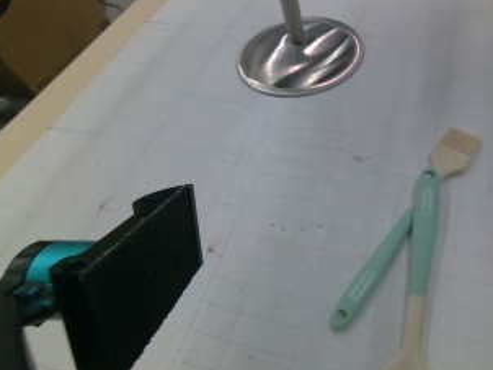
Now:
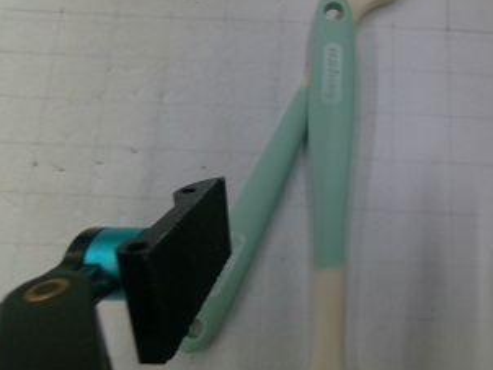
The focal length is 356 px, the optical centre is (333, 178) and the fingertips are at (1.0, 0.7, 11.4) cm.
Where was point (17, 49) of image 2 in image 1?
[274, 174]
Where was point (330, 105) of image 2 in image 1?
[425, 216]
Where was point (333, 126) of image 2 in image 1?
[425, 227]
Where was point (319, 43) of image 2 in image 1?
[420, 187]
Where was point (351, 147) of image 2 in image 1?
[434, 239]
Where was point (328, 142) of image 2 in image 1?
[422, 234]
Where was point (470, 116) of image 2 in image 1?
out of view
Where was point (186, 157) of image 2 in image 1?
[346, 232]
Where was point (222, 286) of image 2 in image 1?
[359, 296]
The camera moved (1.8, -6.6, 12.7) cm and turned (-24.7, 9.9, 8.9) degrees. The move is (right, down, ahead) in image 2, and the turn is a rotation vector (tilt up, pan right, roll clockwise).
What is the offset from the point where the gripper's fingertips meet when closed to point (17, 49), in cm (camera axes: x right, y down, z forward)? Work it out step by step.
Same point in image 1: (274, 174)
Lens distortion: small
Without the rotation = (274, 174) rotated by (24.7, -9.9, -8.9) degrees = (185, 22)
Parallax in x = 185 − 17 = 168 px
Pixels from centre = 185 − 333 = -148 px
Depth = (focal length × move right − pixels from centre × move ahead) ÷ parallax = (356 × 1.8 − (-148) × 12.7) ÷ 168 = (640.8 − (-1879.6)) ÷ 168 = 2520.4 ÷ 168 = 15.0 cm
Right of the camera ≈ -13.5 cm
Down from the camera ≈ -5.5 cm
From the fingertips = (right, down, depth) − fingertips = (-13.5, -5.5, 15.0) − (1.0, 0.7, 11.4) = (-14.5, -6.2, 3.6) cm
Between the fingers? no
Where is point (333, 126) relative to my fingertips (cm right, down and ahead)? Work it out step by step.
Same point in image 1: (425, 227)
Lens distortion: small
Without the rotation = (425, 227) rotated by (24.7, -9.9, -8.9) degrees = (358, 61)
Parallax in y = 61 − 126 = -65 px
Pixels from centre = 61 − 178 = -117 px
Depth = (focal length × move down − pixels from centre × move ahead) ÷ parallax = (356 × (-6.6) − (-117) × 12.7) ÷ (-65) = (-2349.6 − (-1485.9)) ÷ (-65) = -863.7 ÷ (-65) = 13.3 cm
Right of the camera = (x − centre x) × depth ÷ focal length = (333 − 333) × 13.3 ÷ 356 = 0.0 cm
Down from the camera = (y − centre y) × depth ÷ focal length = (126 − 178) × 13.3 ÷ 356 = -1.9 cm
From the fingertips = (right, down, depth) − fingertips = (0.0, -1.9, 13.3) − (1.0, 0.7, 11.4) = (-1.0, -2.6, 1.9) cm
Between the fingers? no
